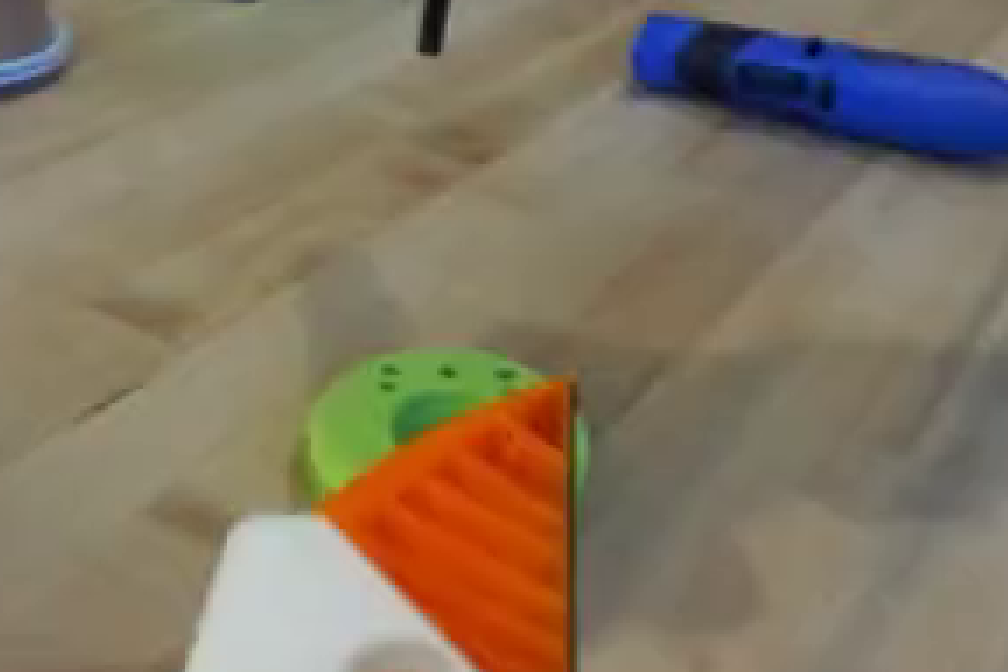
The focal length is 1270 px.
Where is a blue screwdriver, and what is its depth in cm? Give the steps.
Pixel: (932, 106)
Opposite edges: (846, 134), (861, 48)
Span in the image = √((861 − 846)² + (134 − 48)²) = 87 px
Real span ≈ 4.2 cm
Depth = focal length × real span / span in the image = 1270 × 4.2 / 87 = 61.3 cm
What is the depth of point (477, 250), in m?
0.522
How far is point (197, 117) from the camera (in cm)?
57.6
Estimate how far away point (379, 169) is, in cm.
56.0
